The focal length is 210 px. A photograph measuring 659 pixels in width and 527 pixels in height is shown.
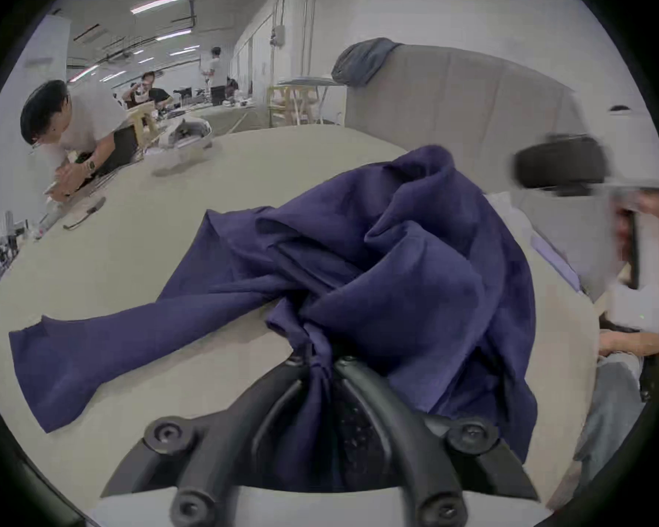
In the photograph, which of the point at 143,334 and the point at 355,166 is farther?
the point at 355,166

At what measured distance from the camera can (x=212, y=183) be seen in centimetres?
32.7

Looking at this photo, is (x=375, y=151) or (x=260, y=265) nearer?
(x=260, y=265)

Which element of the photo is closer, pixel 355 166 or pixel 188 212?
pixel 188 212

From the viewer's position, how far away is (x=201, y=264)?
174mm

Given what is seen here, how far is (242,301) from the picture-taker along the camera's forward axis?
15.0 centimetres

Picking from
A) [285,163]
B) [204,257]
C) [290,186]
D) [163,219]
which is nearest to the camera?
[204,257]

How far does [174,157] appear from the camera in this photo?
357 millimetres

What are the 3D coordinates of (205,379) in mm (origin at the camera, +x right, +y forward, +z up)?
(-91, 123, -86)

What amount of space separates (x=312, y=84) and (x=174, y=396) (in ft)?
5.527

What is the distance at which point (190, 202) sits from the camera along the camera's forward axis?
11.03 inches

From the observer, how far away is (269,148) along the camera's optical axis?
1.601 feet

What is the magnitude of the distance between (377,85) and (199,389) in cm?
89.1

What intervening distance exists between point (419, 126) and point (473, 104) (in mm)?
193

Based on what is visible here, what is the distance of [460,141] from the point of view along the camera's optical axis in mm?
430

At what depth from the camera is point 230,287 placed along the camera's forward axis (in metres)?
0.153

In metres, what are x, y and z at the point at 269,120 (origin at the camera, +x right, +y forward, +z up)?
(-0.517, 1.528, 1.266)

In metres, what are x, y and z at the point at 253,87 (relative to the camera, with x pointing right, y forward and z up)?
(-1.854, 3.825, 4.444)

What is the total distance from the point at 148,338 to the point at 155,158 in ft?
1.506

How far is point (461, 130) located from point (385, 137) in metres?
0.302

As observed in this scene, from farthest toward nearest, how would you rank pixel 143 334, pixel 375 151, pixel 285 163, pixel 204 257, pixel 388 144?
pixel 388 144 > pixel 375 151 > pixel 285 163 > pixel 204 257 > pixel 143 334

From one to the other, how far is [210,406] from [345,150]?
0.583 meters

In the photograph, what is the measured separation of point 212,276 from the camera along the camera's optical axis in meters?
0.169
